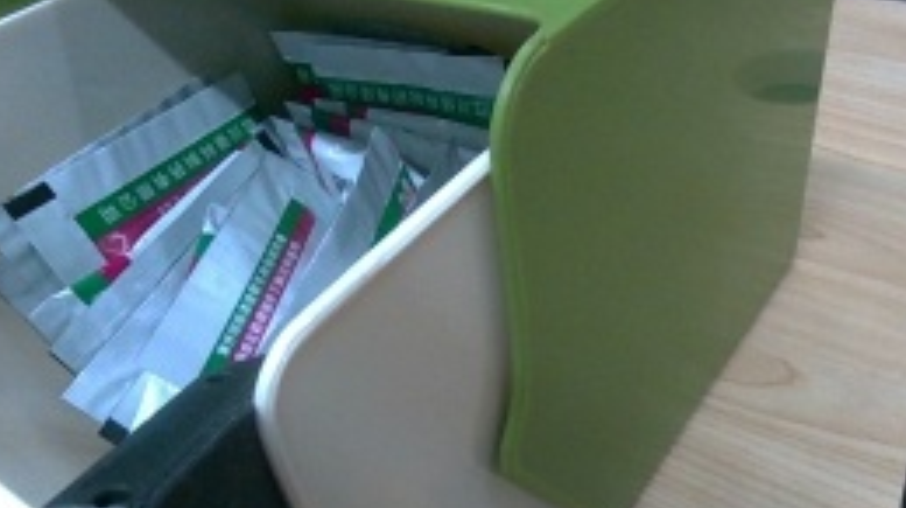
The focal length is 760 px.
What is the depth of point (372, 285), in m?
0.08
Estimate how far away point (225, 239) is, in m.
0.18
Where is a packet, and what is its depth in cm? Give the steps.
Location: (414, 78)
Edge pixels: (381, 103), (390, 44)
Apparent size = √((390 − 381)² + (103 − 44)²) = 60 px
True size ≈ 1.5 cm
Depth = focal length × true size / apparent size = 760 × 1.5 / 60 = 19.0 cm
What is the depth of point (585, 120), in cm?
11.2
